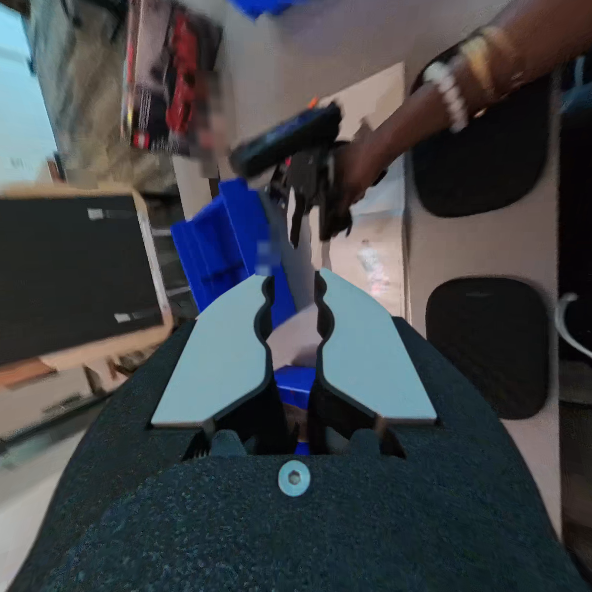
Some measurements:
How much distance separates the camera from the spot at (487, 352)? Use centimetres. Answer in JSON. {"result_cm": 34.3}
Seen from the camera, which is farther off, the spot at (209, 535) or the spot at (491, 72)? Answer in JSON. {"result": "spot at (491, 72)"}
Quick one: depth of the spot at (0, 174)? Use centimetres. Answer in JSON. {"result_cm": 325.5}
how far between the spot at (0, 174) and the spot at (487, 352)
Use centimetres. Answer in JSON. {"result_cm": 507.8}
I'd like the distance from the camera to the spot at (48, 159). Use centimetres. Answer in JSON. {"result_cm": 134.8}
